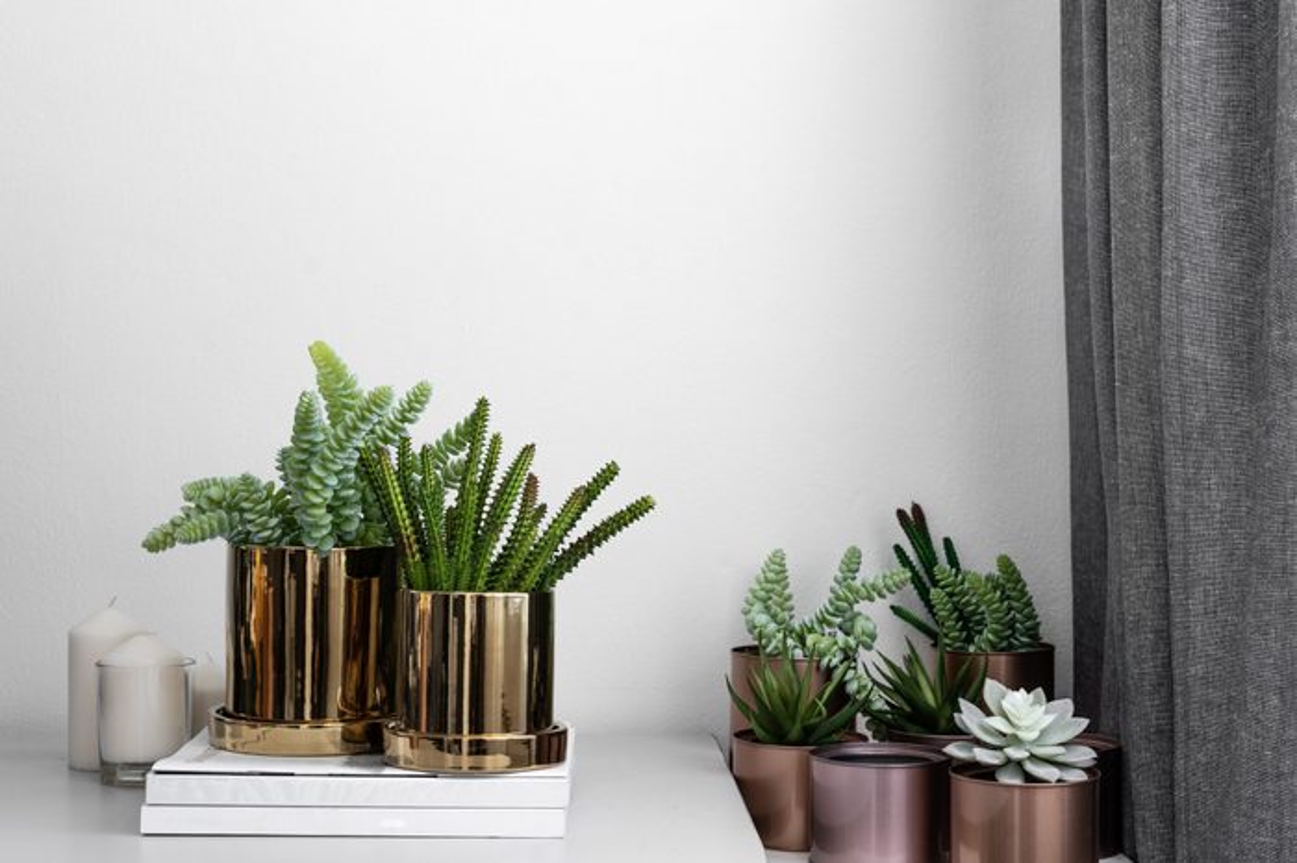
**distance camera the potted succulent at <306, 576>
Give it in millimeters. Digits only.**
1537

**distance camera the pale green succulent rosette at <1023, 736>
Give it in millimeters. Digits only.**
1462

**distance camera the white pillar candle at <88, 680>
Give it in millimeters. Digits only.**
1685

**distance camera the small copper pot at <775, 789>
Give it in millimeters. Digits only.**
1576

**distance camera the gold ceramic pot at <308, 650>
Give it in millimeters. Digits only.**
1537

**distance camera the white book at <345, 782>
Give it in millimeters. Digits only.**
1485

